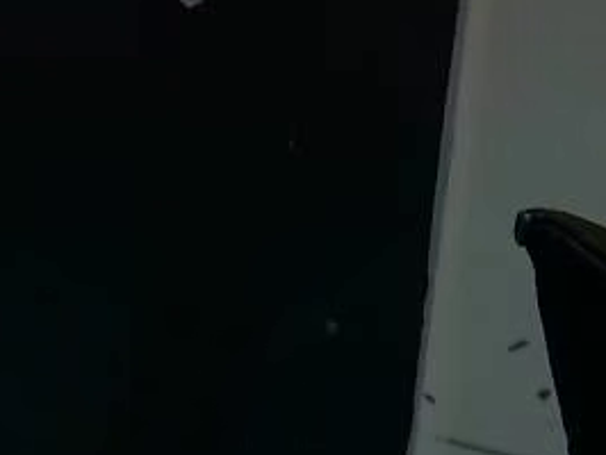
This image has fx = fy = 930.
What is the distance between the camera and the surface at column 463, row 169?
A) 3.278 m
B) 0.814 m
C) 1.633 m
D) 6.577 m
B
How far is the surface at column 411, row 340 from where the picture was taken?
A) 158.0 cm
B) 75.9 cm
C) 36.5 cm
B
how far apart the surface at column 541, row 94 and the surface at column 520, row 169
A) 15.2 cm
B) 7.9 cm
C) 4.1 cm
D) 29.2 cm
B
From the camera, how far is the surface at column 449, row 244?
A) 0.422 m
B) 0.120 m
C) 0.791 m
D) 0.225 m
C
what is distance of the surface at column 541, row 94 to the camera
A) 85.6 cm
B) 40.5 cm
A
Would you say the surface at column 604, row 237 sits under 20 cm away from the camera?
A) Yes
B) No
A
